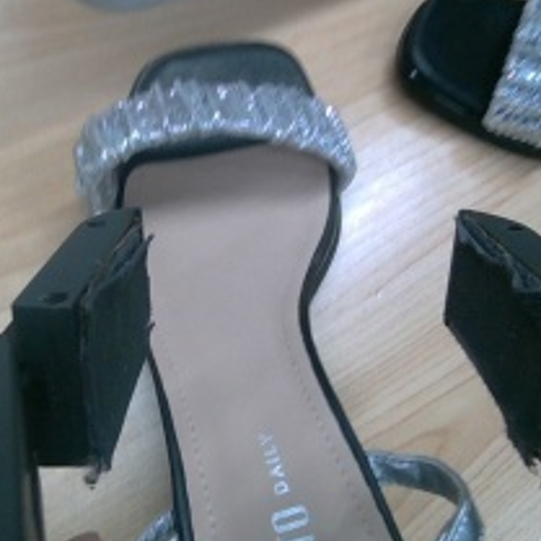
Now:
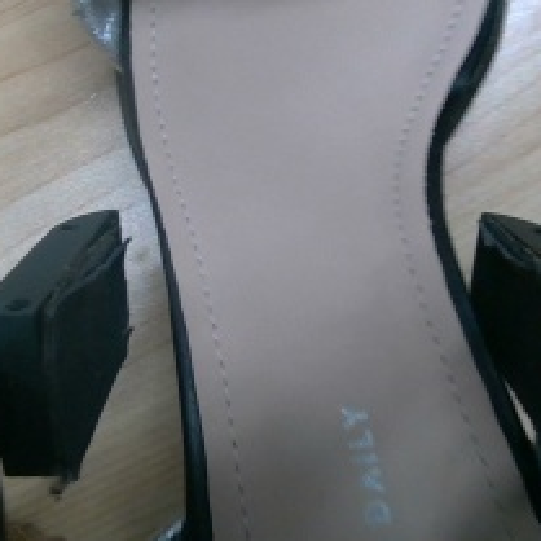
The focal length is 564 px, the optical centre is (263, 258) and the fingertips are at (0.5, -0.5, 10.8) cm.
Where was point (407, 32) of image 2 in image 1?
[284, 233]
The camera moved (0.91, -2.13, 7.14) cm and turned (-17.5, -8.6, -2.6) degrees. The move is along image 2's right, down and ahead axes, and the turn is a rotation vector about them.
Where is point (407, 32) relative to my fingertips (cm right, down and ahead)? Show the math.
Match in image 1: (284, 233)
Lens distortion: small
Corrected for the turn = (284, 233) rotated by (17.5, 8.6, 2.6) degrees = (380, 53)
Parallax in x = 380 - 407 = -27 px
Pixels from centre = 380 - 263 = 117 px
Depth = (focal length * move right - pixels from centre * move ahead) / parallax = (564 * 0.91 - 117 * 7.14) / (-27) = (513.24 - 835.38) / (-27) = -322.14 / (-27) = 11.9 cm
Right of the camera = (x - centre x) * depth / focal length = (407 - 263) * 11.9 / 564 = 3.0 cm
Down from the camera = (y - centre y) * depth / focal length = (32 - 258) * 11.9 / 564 = -4.8 cm
Offset = (right, down, depth) - fingertips = (3.0, -4.8, 11.9) - (0.5, -0.5, 10.8) = (2.5, -4.3, 1.1) cm
Between the fingers? no
